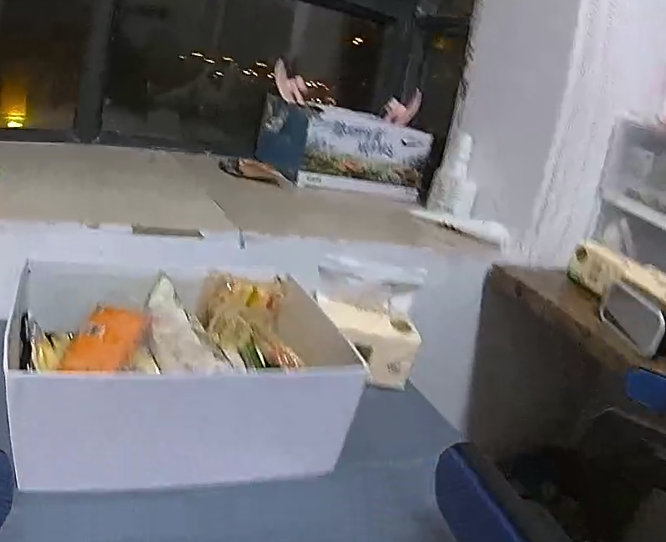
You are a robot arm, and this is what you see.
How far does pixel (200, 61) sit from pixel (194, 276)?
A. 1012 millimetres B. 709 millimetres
B
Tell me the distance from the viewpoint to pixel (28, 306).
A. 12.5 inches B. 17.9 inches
B
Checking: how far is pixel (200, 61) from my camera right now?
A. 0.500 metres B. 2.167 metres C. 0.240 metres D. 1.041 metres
D
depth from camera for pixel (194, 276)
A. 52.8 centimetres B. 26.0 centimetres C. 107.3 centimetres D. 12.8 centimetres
A
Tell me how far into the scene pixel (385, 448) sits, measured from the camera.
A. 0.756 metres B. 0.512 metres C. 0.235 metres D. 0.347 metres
B
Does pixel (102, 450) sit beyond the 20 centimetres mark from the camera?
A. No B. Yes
B
